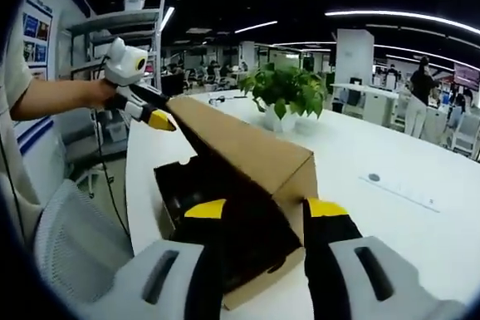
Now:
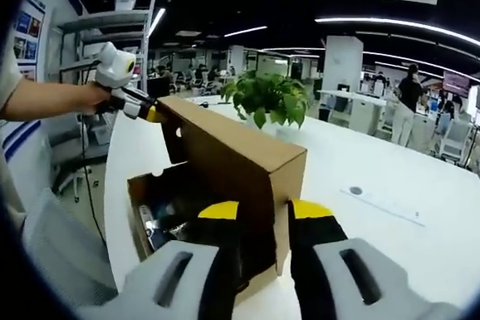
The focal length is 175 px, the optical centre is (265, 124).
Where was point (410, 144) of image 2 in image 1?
[423, 137]
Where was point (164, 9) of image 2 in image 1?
[172, 8]
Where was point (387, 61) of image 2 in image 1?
[398, 54]
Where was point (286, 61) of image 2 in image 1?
[297, 56]
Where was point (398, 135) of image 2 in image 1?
[411, 128]
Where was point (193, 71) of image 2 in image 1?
[204, 68]
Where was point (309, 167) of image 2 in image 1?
[328, 156]
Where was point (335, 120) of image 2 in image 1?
[350, 114]
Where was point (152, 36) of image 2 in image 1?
[163, 35]
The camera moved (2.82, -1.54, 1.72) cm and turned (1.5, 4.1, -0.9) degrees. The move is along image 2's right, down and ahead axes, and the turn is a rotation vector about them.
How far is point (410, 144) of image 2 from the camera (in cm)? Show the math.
Same point in image 1: (423, 137)
Lens distortion: too large to triangulate
Estimated depth ≈ 201.7 cm
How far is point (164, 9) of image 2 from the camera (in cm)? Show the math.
Same point in image 1: (172, 8)
Lens distortion: too large to triangulate
Estimated depth ≈ 302.9 cm
